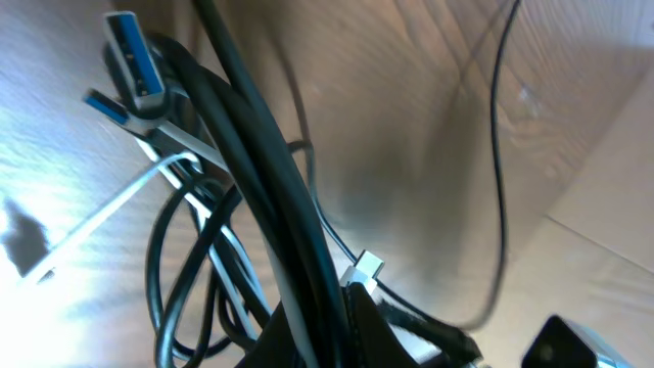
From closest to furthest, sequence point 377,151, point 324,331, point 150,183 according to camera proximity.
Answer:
1. point 324,331
2. point 150,183
3. point 377,151

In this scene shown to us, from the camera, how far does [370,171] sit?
0.253 meters

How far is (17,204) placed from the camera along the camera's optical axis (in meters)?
0.125

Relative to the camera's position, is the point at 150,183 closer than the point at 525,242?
Yes

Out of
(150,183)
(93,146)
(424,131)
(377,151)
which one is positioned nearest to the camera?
(93,146)

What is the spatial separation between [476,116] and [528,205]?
39.8 cm

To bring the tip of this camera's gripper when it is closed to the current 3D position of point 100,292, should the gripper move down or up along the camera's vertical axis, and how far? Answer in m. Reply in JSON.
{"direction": "down", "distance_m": 0.020}

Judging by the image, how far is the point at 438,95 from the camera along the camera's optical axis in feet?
0.850

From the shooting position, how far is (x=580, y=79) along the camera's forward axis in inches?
17.70

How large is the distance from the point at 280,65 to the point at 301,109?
0.029m

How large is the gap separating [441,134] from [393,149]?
6.1 centimetres

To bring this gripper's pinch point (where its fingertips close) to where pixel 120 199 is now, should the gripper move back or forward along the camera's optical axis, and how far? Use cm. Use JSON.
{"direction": "forward", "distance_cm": 5.2}

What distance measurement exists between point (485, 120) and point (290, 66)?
0.792ft

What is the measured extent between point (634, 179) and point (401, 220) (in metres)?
0.684

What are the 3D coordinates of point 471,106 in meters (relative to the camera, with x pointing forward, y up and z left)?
(0.300, 0.071, -0.129)

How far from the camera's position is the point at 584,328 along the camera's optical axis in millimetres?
188

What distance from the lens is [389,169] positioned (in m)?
0.267

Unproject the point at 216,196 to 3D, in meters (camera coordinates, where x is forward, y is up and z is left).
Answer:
(0.154, -0.006, 0.053)

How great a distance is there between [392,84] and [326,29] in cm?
6.9

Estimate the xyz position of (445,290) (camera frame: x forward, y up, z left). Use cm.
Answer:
(54.9, -17.6, -19.1)

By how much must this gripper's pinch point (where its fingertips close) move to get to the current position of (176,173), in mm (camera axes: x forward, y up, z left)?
(54, 39, 68)

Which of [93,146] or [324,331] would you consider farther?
[93,146]

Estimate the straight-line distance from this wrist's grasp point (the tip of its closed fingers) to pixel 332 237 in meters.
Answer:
0.169

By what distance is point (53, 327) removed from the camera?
158 millimetres

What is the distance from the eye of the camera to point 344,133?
0.215 m

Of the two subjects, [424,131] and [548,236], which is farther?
[548,236]

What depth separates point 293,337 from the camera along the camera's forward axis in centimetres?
6.5
